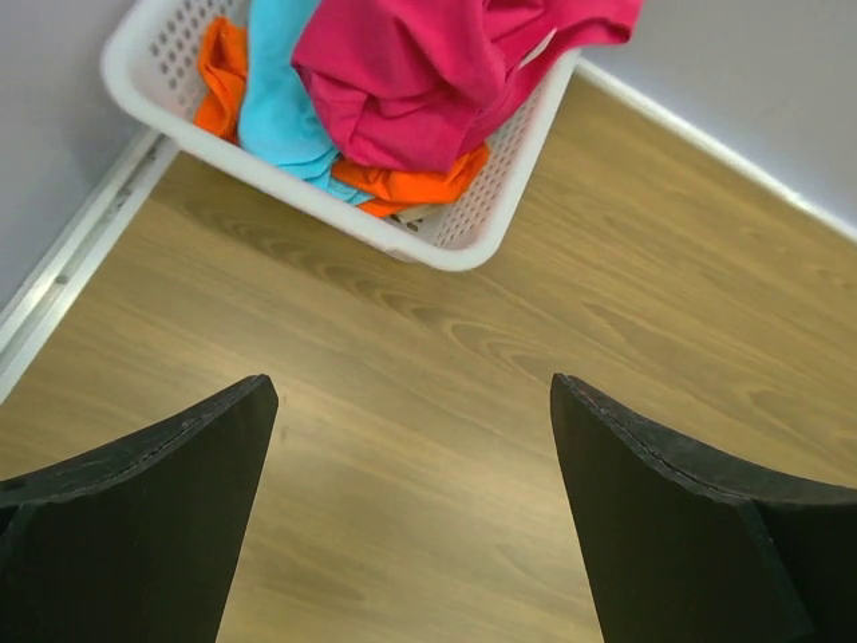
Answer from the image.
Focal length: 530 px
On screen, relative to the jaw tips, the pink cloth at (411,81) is higher.
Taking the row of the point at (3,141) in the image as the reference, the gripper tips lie below it.
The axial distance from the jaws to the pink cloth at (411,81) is 10.2 inches.
